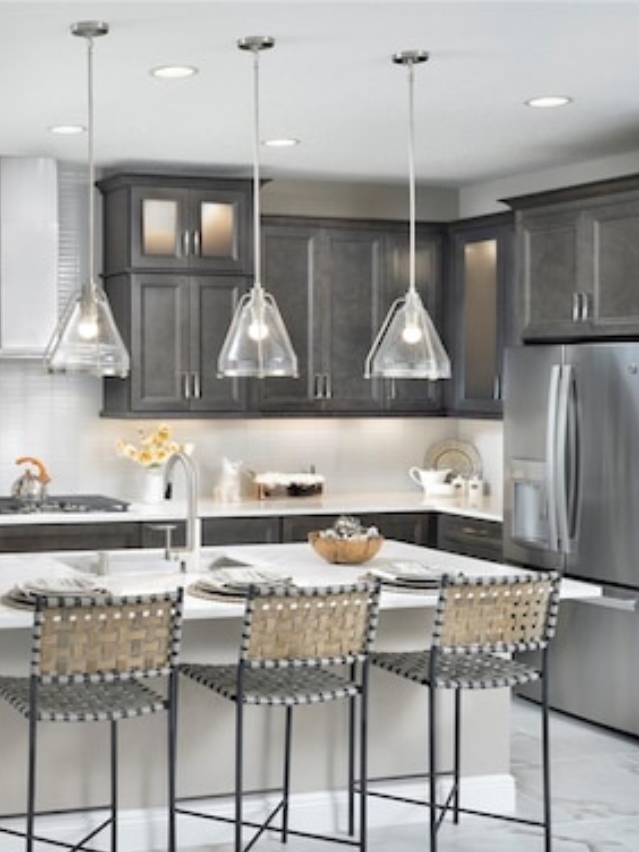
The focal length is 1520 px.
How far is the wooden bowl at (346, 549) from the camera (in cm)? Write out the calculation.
Endpoints: (308, 540), (383, 543)
True size ≈ 26.4 cm
Size in pixels = √((383 − 308)² + (543 − 540)²) = 75 px
Depth = focal length × true size ÷ size in pixels = 1520 × 26.4 ÷ 75 = 535.0 cm
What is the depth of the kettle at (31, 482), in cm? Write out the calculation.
Endpoints: (31, 455), (31, 502)
True size ≈ 23.6 cm
Size in pixels = 502 − 455 = 47 px
Depth = focal length × true size ÷ size in pixels = 1520 × 23.6 ÷ 47 = 763.2 cm
